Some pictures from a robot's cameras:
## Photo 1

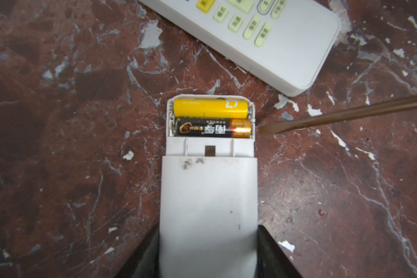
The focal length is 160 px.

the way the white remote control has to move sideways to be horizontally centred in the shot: left.
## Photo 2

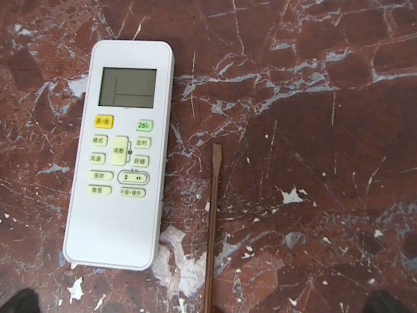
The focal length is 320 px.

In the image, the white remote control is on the left.
